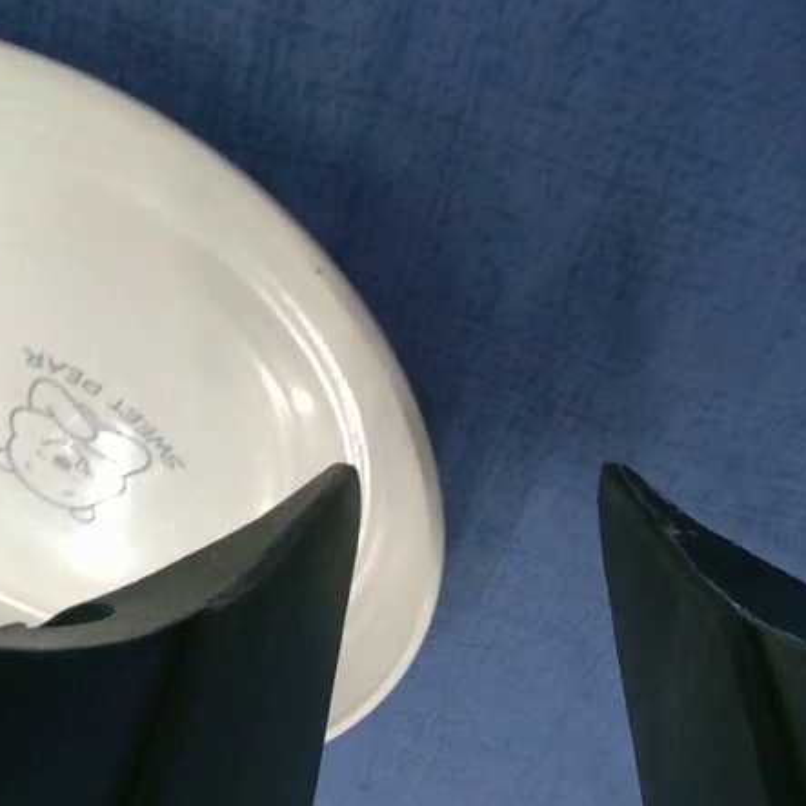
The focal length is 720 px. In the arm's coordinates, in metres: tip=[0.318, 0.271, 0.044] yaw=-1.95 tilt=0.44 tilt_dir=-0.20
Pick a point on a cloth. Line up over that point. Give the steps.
Cloth: pixel (604, 173)
Spot straight below the gripper: (486, 420)
Offset right in the image ≈ 0.023 m
Offset up in the image ≈ 0.059 m
Image right, in the arm's axes = (cos(yaw), sin(yaw)) = (cos(-1.95), sin(-1.95)) = (-0.370, -0.929)
Image up, in the arm's axes = (-sin(yaw), cos(yaw)) = (0.929, -0.370)
Move = offset right × image right + offset up × image up = 0.023 × (-0.370, -0.929) + 0.059 × (0.929, -0.370) = (0.046, -0.043) m
Target = tip + move = (0.318, 0.271) + (0.046, -0.043) = (0.364, 0.228) m
Length of the move = √(0.046² + (-0.043)²) = 0.063 m
Lined up to begin with (within 0.02 m)? 0.063 ≥ 0.02, so no
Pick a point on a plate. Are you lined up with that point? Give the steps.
Plate: pixel (131, 301)
Spot straight below the gripper: (486, 420)
Offset right in the image ≈ -0.080 m
Offset up in the image ≈ 0.028 m
Image right, in the arm's axes = (cos(yaw), sin(yaw)) = (cos(-1.95), sin(-1.95)) = (-0.370, -0.929)
Image up, in the arm's axes = (-sin(yaw), cos(yaw)) = (0.929, -0.370)
Move = offset right × image right + offset up × image up = -0.080 × (-0.370, -0.929) + 0.028 × (0.929, -0.370) = (0.056, 0.064) m
Target = tip + move = (0.318, 0.271) + (0.056, 0.064) = (0.374, 0.335) m
Length of the move = √(0.056² + 0.064²) = 0.085 m
Lined up (within 0.02 m)? 0.085 ≥ 0.02, so no
